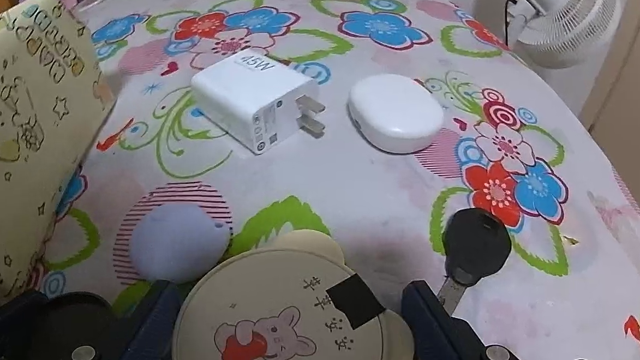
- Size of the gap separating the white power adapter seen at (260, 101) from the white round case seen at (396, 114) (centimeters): 1.4
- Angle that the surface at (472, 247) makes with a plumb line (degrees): 82
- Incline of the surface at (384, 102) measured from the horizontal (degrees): 4
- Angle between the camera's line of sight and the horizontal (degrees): 50
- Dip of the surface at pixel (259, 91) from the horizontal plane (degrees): 1
